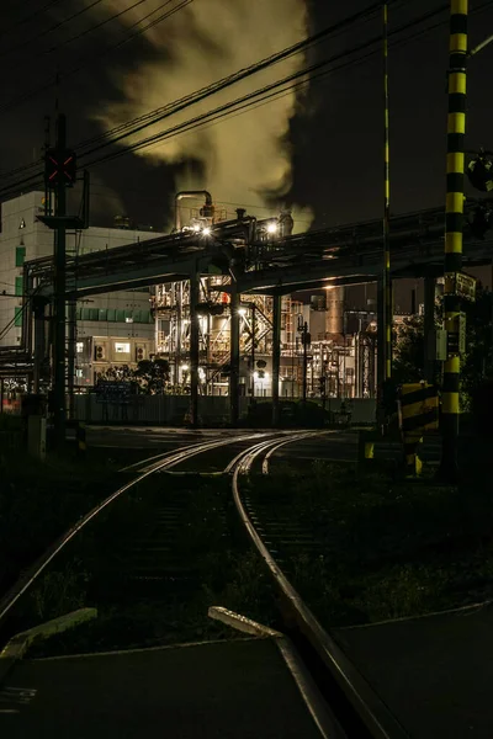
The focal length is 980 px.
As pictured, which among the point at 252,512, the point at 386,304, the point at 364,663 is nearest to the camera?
the point at 364,663

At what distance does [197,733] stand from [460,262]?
42.0 ft

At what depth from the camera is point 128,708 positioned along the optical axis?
4.72 meters

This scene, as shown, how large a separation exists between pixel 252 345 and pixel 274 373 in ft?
52.6

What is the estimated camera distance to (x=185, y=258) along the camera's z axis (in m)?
56.1

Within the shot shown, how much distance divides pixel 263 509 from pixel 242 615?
7622 millimetres

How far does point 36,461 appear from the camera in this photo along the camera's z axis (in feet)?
69.0

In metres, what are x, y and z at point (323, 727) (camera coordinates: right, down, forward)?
(0.35, 1.61, 4.39)

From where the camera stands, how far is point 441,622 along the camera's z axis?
6.66m

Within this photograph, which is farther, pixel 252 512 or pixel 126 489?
pixel 126 489

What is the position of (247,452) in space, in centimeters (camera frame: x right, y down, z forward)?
(2, 246, 2888)

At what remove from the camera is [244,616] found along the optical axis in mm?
6902

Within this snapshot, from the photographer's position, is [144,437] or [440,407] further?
[144,437]

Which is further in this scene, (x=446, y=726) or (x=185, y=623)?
(x=185, y=623)

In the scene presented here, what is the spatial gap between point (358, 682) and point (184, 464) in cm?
1865

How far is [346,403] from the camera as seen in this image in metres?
74.2

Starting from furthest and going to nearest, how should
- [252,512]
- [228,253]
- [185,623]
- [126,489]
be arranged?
[228,253] → [126,489] → [252,512] → [185,623]

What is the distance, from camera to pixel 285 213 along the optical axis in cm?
7500

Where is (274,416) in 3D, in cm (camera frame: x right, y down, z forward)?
(167, 286, 5884)

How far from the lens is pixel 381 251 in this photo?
155 ft

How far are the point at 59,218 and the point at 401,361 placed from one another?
4210 centimetres

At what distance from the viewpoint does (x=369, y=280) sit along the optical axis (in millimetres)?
50750

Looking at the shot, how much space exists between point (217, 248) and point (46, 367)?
1543 cm
